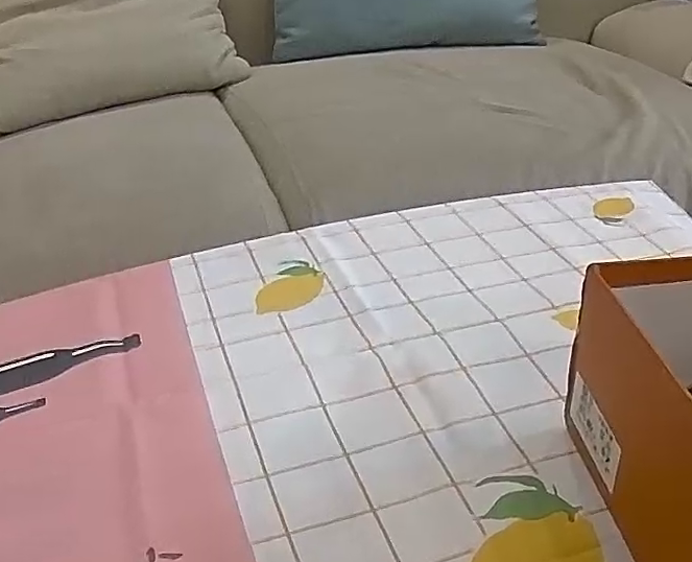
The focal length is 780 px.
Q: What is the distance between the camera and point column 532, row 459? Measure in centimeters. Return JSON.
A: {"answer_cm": 44.7}
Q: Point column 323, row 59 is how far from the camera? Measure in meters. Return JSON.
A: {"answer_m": 1.214}
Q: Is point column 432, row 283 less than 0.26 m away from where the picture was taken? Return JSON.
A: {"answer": false}
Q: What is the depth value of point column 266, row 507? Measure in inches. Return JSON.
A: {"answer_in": 16.8}
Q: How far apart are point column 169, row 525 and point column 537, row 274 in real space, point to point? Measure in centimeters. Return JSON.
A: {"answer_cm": 36.7}
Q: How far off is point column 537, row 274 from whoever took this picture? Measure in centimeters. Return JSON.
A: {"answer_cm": 63.5}
